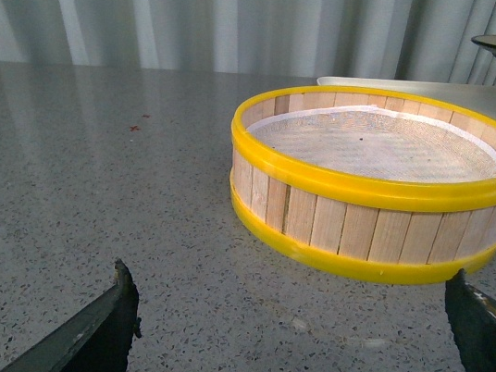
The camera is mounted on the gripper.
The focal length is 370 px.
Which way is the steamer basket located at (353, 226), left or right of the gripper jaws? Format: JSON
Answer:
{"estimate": "right"}
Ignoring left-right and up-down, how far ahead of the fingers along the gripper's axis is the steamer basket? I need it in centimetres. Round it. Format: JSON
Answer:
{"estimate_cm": 10}
